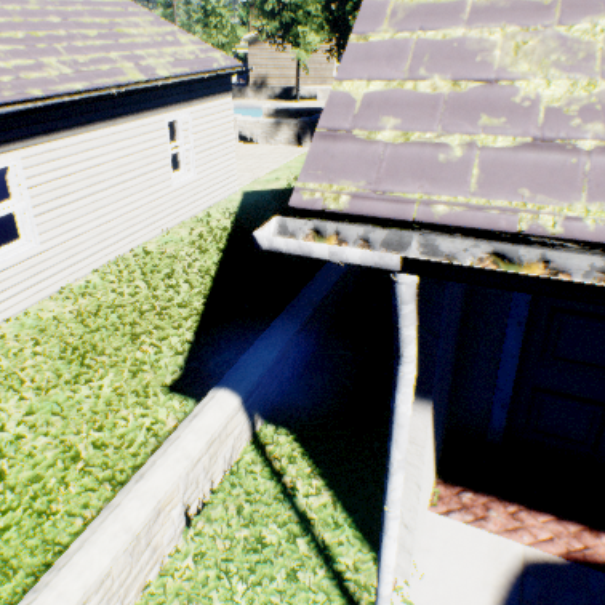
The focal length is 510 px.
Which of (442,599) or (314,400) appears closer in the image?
(442,599)

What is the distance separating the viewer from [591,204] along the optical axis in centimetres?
215

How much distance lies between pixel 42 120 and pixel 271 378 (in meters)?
5.93

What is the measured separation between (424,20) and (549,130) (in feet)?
3.31

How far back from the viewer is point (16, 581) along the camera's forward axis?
4.34 m

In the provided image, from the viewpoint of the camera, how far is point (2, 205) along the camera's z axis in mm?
13799

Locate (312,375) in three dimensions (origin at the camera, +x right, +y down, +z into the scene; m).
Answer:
(0.10, 0.95, 7.07)

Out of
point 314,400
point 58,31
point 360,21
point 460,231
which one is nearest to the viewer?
point 460,231

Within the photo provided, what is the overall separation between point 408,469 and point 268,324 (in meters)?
4.44

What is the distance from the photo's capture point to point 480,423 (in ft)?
19.6

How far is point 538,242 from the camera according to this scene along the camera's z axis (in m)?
2.24

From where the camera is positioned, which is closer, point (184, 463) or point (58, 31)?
point (184, 463)

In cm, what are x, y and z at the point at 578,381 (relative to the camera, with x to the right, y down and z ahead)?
(265, 74, 540)

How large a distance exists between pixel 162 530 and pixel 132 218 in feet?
25.1

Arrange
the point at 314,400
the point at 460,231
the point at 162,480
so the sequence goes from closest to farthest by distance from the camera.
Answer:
the point at 460,231, the point at 162,480, the point at 314,400

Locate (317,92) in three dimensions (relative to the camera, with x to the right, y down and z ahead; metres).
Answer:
(0.84, -13.57, 32.13)

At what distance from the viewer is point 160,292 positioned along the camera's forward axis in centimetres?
916

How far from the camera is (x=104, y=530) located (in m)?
3.91

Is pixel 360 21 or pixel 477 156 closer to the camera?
pixel 477 156

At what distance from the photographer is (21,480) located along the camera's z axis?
209 inches

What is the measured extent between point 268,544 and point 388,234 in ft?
11.4

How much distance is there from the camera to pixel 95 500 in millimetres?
5175

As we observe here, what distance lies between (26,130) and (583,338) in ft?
27.0
